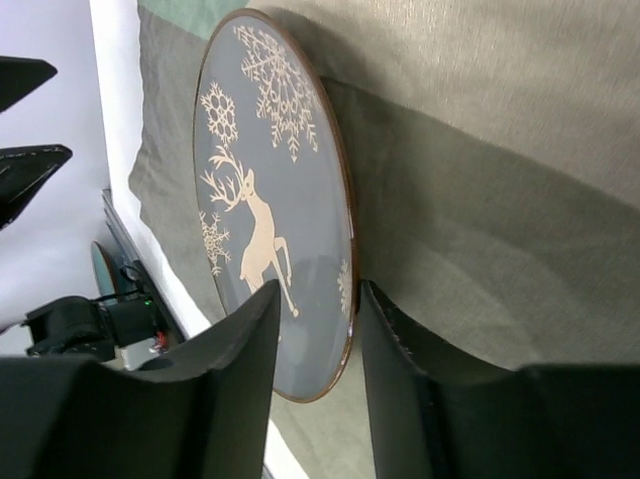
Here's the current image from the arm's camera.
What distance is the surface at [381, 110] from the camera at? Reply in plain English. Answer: The camera is separated from the surface at [381, 110] by 163 mm.
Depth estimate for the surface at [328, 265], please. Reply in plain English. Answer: Seen from the camera, the surface at [328, 265] lies at a depth of 192 mm.
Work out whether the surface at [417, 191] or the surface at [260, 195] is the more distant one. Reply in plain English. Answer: For the surface at [417, 191] versus the surface at [260, 195], the deeper object is the surface at [260, 195].
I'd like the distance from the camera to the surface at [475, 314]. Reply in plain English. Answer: The depth of the surface at [475, 314] is 149 mm.
